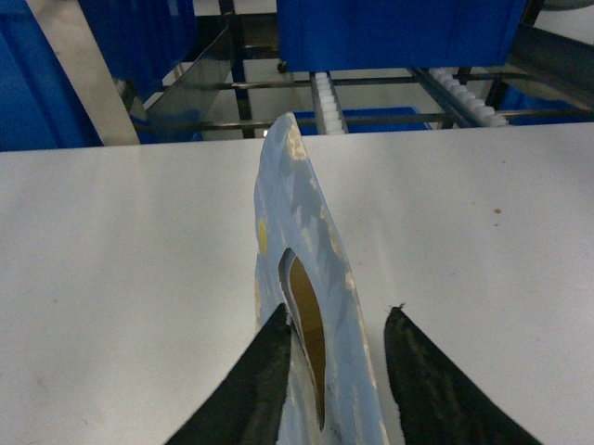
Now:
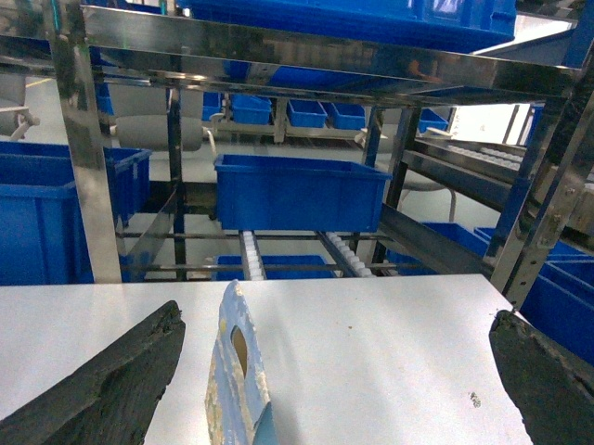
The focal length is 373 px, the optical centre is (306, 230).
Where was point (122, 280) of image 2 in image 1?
[141, 140]
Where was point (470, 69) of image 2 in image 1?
out of view
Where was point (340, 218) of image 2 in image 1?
[452, 46]
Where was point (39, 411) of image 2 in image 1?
on the gripper
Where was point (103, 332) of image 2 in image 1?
[111, 217]
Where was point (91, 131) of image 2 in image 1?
out of view
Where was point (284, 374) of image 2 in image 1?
[388, 291]
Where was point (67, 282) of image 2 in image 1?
[82, 146]
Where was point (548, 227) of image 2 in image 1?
out of view
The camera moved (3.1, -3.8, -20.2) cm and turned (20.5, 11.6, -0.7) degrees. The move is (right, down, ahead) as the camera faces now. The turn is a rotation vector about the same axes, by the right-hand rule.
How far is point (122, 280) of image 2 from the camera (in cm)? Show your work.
In image 1: (141, 140)
Lens distortion: small
Without the rotation = (141, 140) rotated by (-20.5, -11.6, 0.7) degrees = (46, 271)
Shift in x = 46 - 122 = -76 px
Pixels from centre = 46 - 306 = -260 px
Depth = (focal length * move right - pixels from centre * move ahead) / shift = (373 * 3.1 - (-260) * (-20.2)) / (-76) = (1156.3 - 5252) / (-76) = -4095.7 / (-76) = 53.9 cm
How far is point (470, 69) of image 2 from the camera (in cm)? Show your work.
In image 1: out of view, so can't triangulate
Depth ~ 46.7 cm
